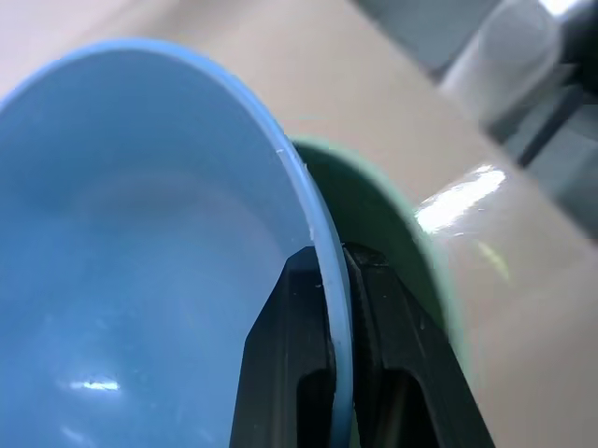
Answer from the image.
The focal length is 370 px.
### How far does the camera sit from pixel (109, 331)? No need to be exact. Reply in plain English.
Looking through the camera, pixel (109, 331) is about 5 inches away.

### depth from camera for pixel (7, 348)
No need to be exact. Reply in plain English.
Pixel (7, 348) lies at roughly 5 inches from the camera.

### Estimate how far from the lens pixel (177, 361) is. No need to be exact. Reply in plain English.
The distance from the camera to pixel (177, 361) is 5 inches.

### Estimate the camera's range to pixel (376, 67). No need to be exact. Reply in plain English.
Looking through the camera, pixel (376, 67) is about 9 inches away.

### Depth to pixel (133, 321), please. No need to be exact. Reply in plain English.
The range from the camera to pixel (133, 321) is 5 inches.

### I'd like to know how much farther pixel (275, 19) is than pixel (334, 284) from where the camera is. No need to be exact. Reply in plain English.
The range offset of pixel (275, 19) beyond pixel (334, 284) is 8 inches.

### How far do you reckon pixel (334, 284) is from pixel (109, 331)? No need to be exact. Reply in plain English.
From pixel (334, 284) to pixel (109, 331) it is 4 inches.

